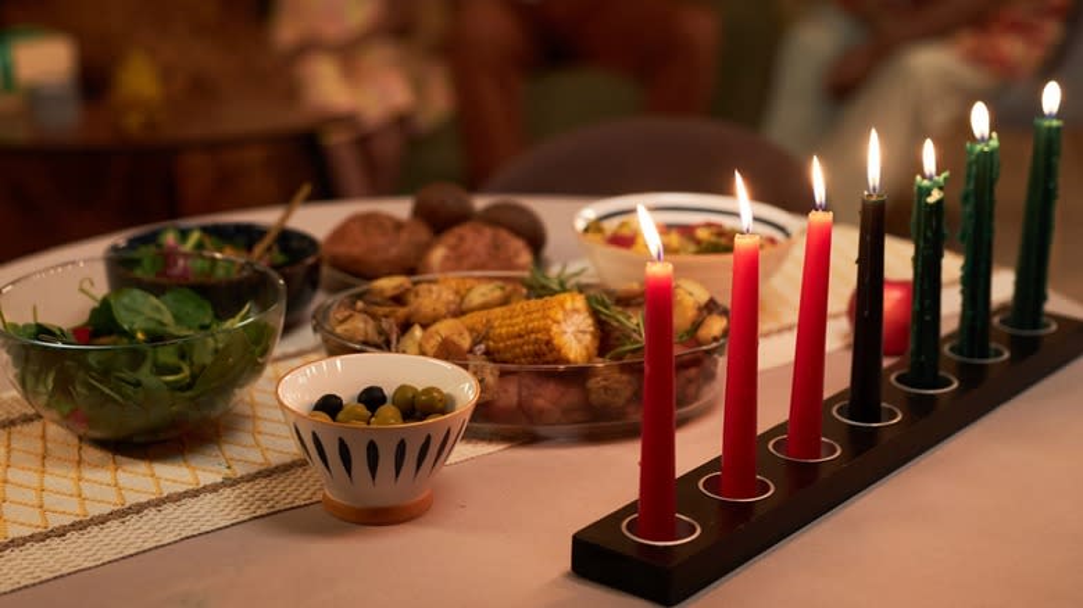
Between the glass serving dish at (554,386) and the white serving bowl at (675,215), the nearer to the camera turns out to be the glass serving dish.
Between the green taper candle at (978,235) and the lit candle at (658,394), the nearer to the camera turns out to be the lit candle.
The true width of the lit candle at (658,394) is 0.02 meters.
